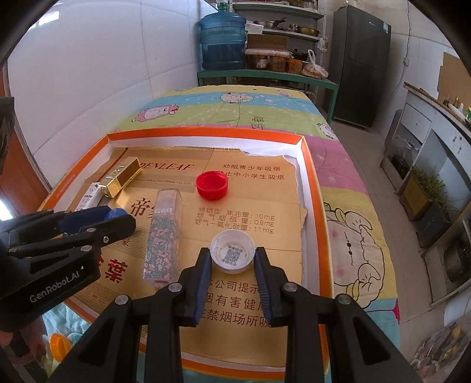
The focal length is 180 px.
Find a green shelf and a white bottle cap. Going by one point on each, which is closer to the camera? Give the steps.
Green shelf: at (265, 74), depth ≈ 78.5 cm
White bottle cap: at (232, 250), depth ≈ 12.3 cm
Depths: 12.3 < 78.5
Answer: white bottle cap
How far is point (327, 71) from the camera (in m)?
1.448
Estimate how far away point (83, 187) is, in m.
0.190
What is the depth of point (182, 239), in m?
0.140
